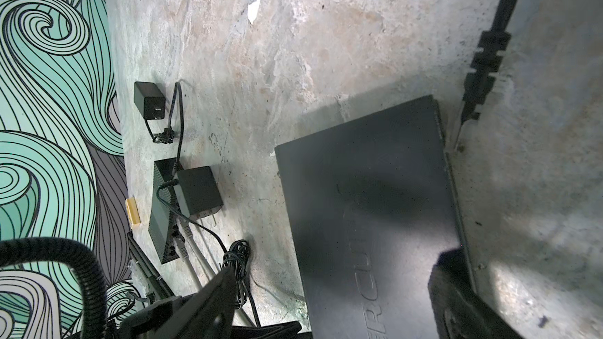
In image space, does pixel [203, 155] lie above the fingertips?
yes
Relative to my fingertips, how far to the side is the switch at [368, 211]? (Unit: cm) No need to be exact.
right: 2 centimeters
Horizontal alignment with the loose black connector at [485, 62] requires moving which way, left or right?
right
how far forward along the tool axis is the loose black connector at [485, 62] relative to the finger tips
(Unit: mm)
33 millimeters
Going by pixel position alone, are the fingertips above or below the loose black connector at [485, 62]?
below
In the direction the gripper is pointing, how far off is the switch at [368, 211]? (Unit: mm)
28 millimeters
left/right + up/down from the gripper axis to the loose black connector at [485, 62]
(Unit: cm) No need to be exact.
right: 6 centimeters, then up: 7 centimeters
